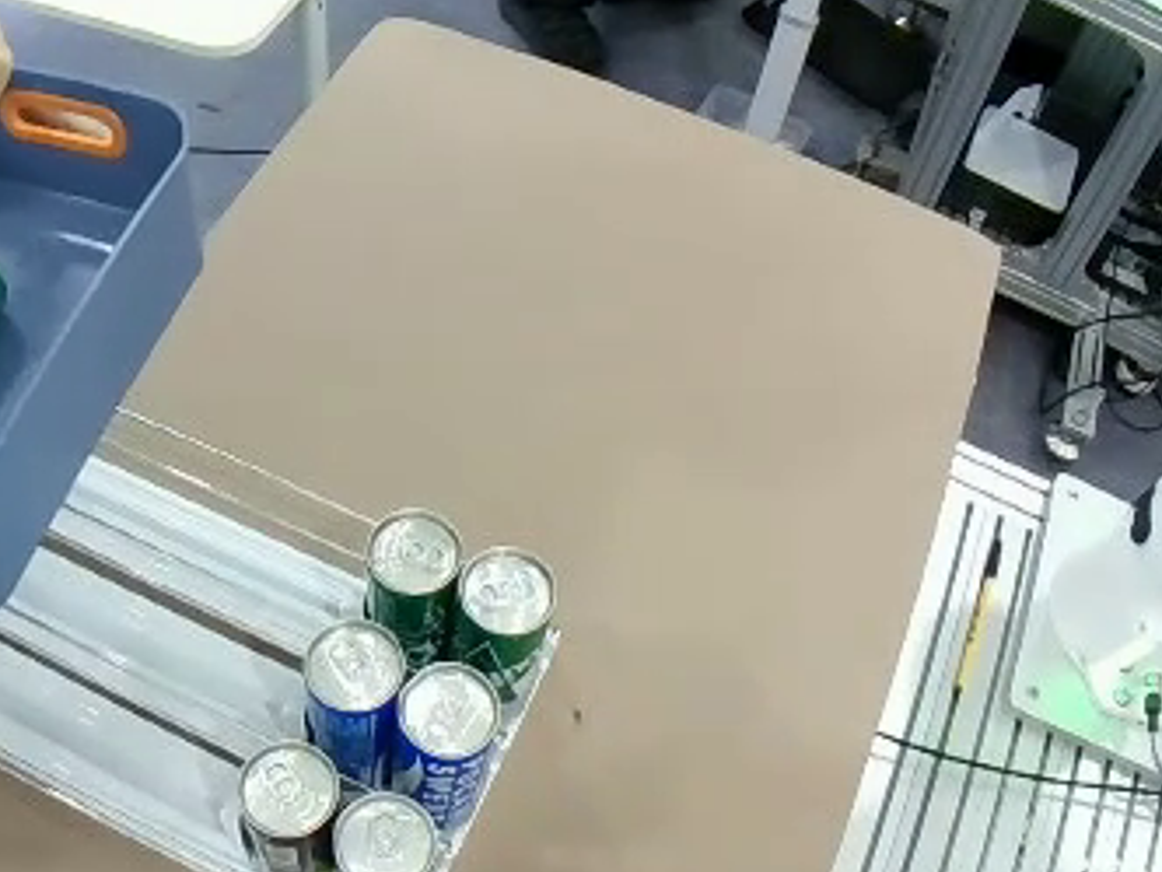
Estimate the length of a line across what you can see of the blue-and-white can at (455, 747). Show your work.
True size ≈ 4.7 cm
Opposite edges: (399, 741), (493, 752)
Apparent size = √((493 − 399)² + (752 − 741)²) = 95 px
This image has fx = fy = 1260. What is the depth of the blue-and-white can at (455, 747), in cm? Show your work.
Depth = focal length × true size / apparent size = 1260 × 4.7 / 95 = 62.3 cm
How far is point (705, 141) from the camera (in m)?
1.03
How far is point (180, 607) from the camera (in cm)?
80.4
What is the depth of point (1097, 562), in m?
0.92
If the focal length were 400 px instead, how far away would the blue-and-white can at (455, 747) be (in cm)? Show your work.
Depth = focal length × true size / apparent size = 400 × 4.7 / 95 = 19.8 cm
